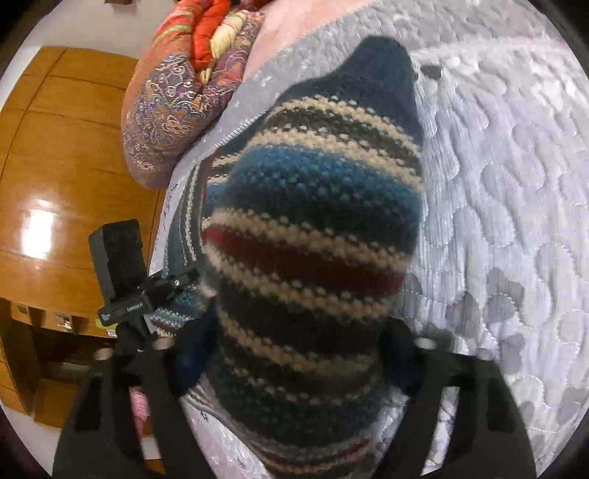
Depth-wise, the point at [458, 100] or the point at [169, 286]: which comes first?

point at [458, 100]

Am I right that the point at [381, 229] is closer to the camera than the point at [157, 209], or not? Write 1 for yes and 0 for no.

1

Estimate depth: the point at [195, 355]. Measure in inches. Digits only.

2.9

The point at [105, 284] is how far from the camera in inches? Digits only.

6.8

